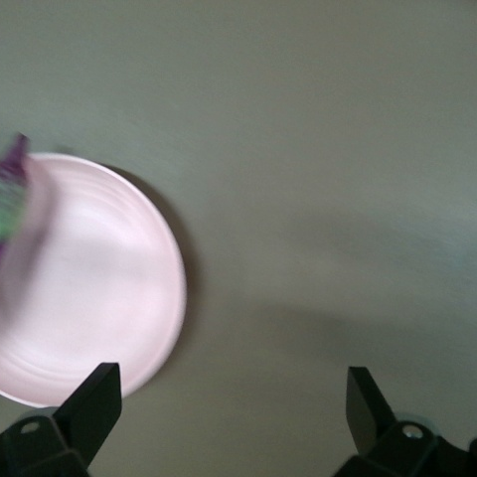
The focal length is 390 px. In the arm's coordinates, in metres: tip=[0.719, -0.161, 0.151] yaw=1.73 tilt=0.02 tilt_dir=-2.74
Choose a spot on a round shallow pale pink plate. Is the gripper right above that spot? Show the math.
Round shallow pale pink plate: at (86, 292)
Where the gripper would land: (247, 305)
Error right in the picture ≈ -0.130 m
Error up in the picture ≈ 0.014 m
Picture right, in the arm's axes = (cos(yaw), sin(yaw)) = (cos(1.73), sin(1.73)) = (-0.159, 0.987)
Picture up, in the arm's axes = (-sin(yaw), cos(yaw)) = (-0.987, -0.159)
Move = error right × picture right + error up × picture up = -0.130 × (-0.159, 0.987) + 0.014 × (-0.987, -0.159) = (0.007, -0.131) m
Target = tip + move = (0.719, -0.161) + (0.007, -0.131) = (0.726, -0.292) m
Distance to move = √(0.007² + (-0.131)²) = 0.131 m
Lined up (within 0.02 m)? 0.131 ≥ 0.02, so no
